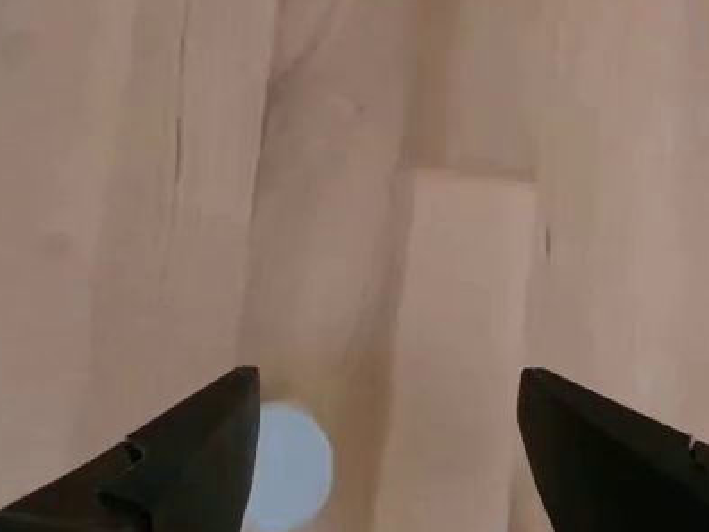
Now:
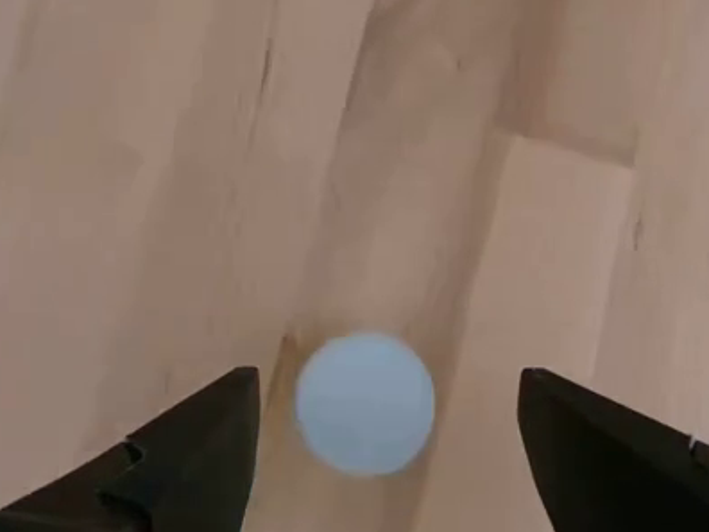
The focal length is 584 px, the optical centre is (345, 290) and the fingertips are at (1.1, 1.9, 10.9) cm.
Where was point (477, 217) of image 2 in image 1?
[393, 250]
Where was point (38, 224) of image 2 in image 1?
out of view
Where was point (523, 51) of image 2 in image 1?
[418, 88]
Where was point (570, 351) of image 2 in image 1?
[498, 359]
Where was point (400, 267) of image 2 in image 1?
[327, 307]
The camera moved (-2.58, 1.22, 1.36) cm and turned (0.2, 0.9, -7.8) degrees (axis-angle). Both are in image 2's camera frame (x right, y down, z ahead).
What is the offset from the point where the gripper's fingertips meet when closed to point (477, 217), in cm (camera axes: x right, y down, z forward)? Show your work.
Match in image 1: (393, 250)
Lens distortion: small
Corrected for the turn = (393, 250) rotated by (-0.2, -0.9, 7.8) degrees = (389, 258)
Disparity in x = 389 − 477 = -88 px
Pixels from centre = 389 − 345 = 44 px
Depth = (focal length × move right − pixels from centre × move ahead) / disparity = (584 × (-2.58) − 44 × 1.36) / (-88) = (-1506.72 − 59.84) / (-88) = -1566.56 / (-88) = 17.8 cm
Right of the camera = (x − centre x) × depth / focal length = (477 − 345) × 17.8 / 584 = 4.0 cm
Down from the camera = (y − centre y) × depth / focal length = (217 − 290) × 17.8 / 584 = -2.2 cm
From the fingertips = (right, down, depth) − fingertips = (4.0, -2.2, 17.8) − (1.1, 1.9, 10.9) = (2.9, -4.1, 6.9) cm
Between the fingers? no
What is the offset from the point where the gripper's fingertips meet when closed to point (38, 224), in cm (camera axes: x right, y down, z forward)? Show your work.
Match in image 1: out of view, so can't triangulate
Estimated depth ≈ 16.5 cm
Right of the camera = (x − centre x) × depth / focal length = (38 − 345) × 16.5 / 584 = -8.7 cm
Down from the camera = (y − centre y) × depth / focal length = (224 − 290) × 16.5 / 584 = -1.9 cm
From the fingertips = (right, down, depth) − fingertips = (-8.7, -1.9, 16.5) − (1.1, 1.9, 10.9) = (-9.8, -3.8, 5.6) cm
Between the fingers? no
